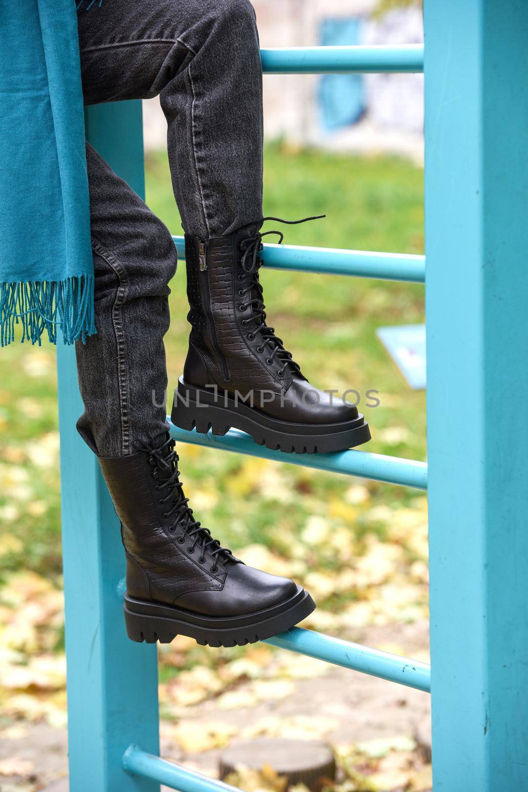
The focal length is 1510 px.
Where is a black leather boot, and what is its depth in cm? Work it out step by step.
Pixel: (250, 360)
Endpoints: (185, 237), (302, 452)
Apparent span = sqrt((302 - 185)^2 + (452 - 237)^2) = 245 px
Real span: about 34.8 cm
Depth = focal length * real span / apparent span = 1510 * 34.8 / 245 = 214.5 cm
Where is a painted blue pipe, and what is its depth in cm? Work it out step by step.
Pixel: (319, 461)
Endpoints: (171, 432), (425, 475)
Apparent span = sqrt((425 - 171)^2 + (475 - 432)^2) = 258 px
Real span: about 35.4 cm
Depth = focal length * real span / apparent span = 1510 * 35.4 / 258 = 207.2 cm
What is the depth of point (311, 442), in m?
2.109
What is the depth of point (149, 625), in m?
2.168
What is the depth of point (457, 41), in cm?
181.9
